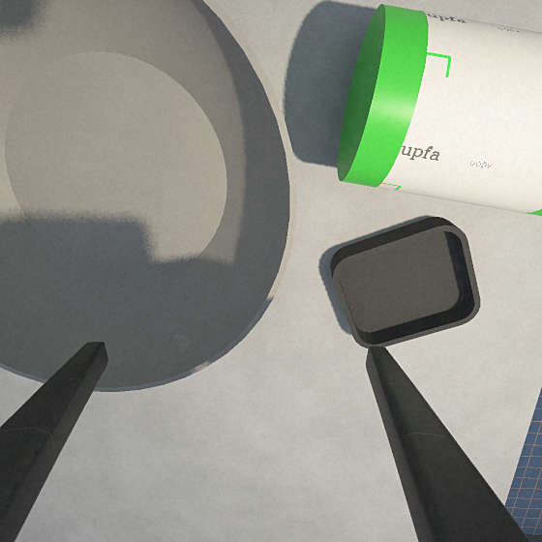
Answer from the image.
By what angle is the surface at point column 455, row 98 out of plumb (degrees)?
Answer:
83
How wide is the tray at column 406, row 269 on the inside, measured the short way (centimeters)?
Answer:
5.6
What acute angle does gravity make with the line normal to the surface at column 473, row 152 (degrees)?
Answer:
20
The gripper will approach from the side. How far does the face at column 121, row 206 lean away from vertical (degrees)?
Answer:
90
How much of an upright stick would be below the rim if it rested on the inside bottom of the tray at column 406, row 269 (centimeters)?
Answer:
1.4
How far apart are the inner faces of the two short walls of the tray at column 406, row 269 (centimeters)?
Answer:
6.7
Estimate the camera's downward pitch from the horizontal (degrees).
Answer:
67
